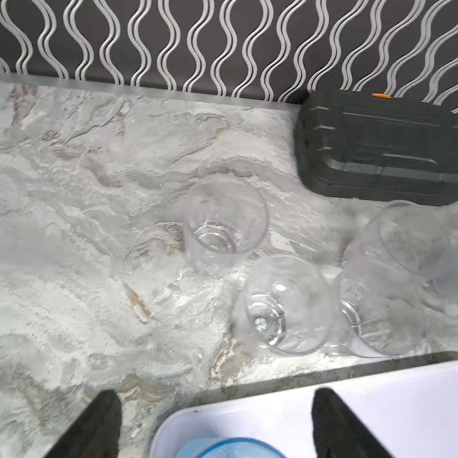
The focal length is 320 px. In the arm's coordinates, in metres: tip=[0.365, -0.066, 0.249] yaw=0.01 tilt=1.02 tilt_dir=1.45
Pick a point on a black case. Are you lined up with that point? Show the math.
Black case: at (376, 148)
Spot straight below the gripper: (171, 421)
Error right in the picture ≈ 0.240 m
Error up in the picture ≈ 0.286 m
Picture right, in the arm's axes = (cos(yaw), sin(yaw)) = (cos(0.01), sin(0.01)) = (1.000, 0.010)
Picture up, in the arm's axes = (-sin(yaw), cos(yaw)) = (-0.010, 1.000)
Move = error right × picture right + error up × picture up = 0.240 × (1.000, 0.010) + 0.286 × (-0.010, 1.000) = (0.237, 0.288) m
Goal = tip + move = (0.365, -0.066) + (0.237, 0.288) = (0.602, 0.222) m
Distance to move = √(0.237² + 0.288²) = 0.373 m
Lined up (within 0.02 m)? 0.373 ≥ 0.02, so no
